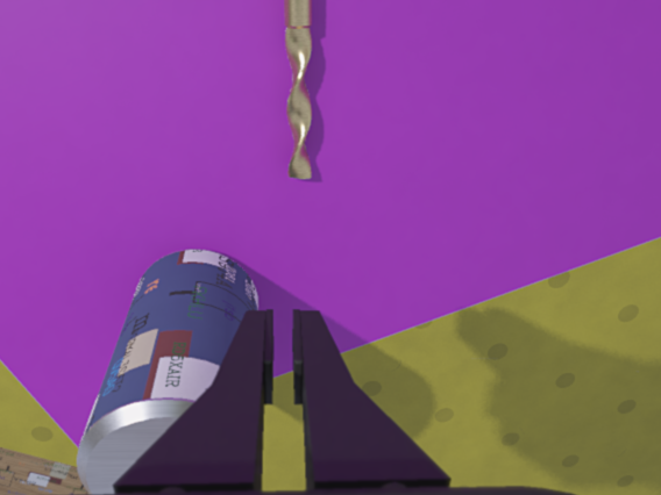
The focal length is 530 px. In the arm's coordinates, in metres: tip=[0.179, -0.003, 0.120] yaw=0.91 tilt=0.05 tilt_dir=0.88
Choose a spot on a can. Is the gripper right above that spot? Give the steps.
Can: pixel (163, 358)
Going straight down, the gripper lands at: (269, 188)
Gap right in the image: about -0.043 m
Gap up in the image: about -0.031 m
Image right, in the arm's axes = (cos(yaw), sin(yaw)) = (cos(0.91), sin(0.91)) = (0.614, 0.790)
Image up, in the arm's axes = (-sin(yaw), cos(yaw)) = (-0.790, 0.614)
Move = gap right * image right + gap up * image up = -0.043 * (0.614, 0.790) + (-0.031) * (-0.790, 0.614) = (-0.002, -0.053) m
New position = tip + move = (0.179, -0.003) + (-0.002, -0.053) = (0.177, -0.056) m
Distance to move = sqrt((-0.002)^2 + (-0.053)^2) = 0.053 m
Lined up (within 0.02 m)? 0.053 >= 0.02, so no
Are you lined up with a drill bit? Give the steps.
Drill bit: pixel (299, 91)
Going straight down, the gripper lands at: (269, 188)
Gap right in the image: about 0.014 m
Gap up in the image: about 0.049 m
Image right, in the arm's axes = (cos(yaw), sin(yaw)) = (cos(0.91), sin(0.91)) = (0.614, 0.790)
Image up, in the arm's axes = (-sin(yaw), cos(yaw)) = (-0.790, 0.614)
Move = gap right * image right + gap up * image up = 0.014 * (0.614, 0.790) + 0.049 * (-0.790, 0.614) = (-0.030, 0.041) m
New position = tip + move = (0.179, -0.003) + (-0.030, 0.041) = (0.149, 0.038) m
Distance to move = sqrt((-0.030)^2 + 0.041^2) = 0.051 m
Lined up (within 0.02 m)? 0.051 >= 0.02, so no
